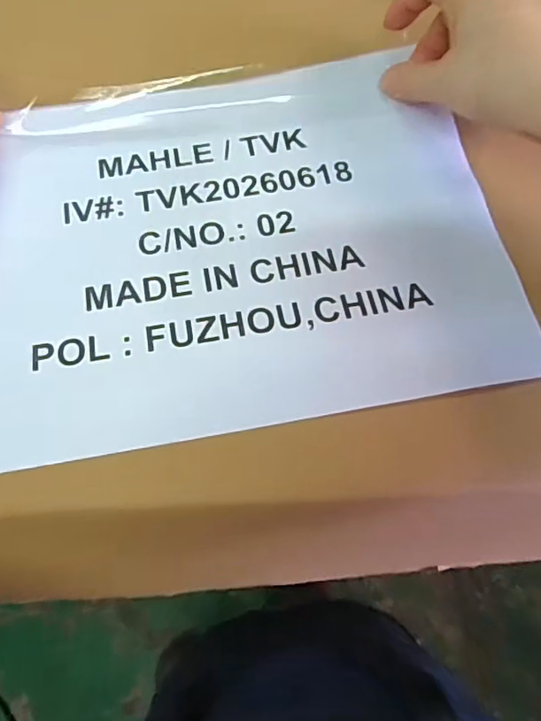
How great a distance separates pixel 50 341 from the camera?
274mm

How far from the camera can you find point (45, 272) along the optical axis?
28.5 centimetres

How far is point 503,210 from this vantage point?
12.69 inches

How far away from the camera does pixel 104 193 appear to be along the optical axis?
0.991ft

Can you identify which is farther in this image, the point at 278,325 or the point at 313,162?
the point at 313,162

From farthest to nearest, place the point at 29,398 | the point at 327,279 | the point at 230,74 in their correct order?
the point at 230,74
the point at 327,279
the point at 29,398

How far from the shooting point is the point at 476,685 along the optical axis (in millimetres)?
1306

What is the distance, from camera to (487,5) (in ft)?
0.829

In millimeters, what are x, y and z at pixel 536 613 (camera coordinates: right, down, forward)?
(536, 502, 1283)

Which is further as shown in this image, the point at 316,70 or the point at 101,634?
the point at 101,634

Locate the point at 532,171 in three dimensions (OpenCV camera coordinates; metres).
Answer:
(0.144, -0.106, 0.310)

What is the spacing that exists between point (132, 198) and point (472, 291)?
188mm

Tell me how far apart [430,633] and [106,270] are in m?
1.216

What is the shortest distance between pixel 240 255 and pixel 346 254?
56 mm

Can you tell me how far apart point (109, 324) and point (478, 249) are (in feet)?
0.642

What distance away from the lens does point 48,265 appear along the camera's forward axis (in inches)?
11.29

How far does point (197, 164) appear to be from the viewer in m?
0.311

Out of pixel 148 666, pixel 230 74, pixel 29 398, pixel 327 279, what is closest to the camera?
pixel 29 398

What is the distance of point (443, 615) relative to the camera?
129.8cm

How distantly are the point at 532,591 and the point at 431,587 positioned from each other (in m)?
0.200

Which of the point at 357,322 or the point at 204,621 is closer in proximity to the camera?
the point at 357,322

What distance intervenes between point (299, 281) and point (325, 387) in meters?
0.057

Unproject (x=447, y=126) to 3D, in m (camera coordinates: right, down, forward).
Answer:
(0.103, -0.139, 0.323)
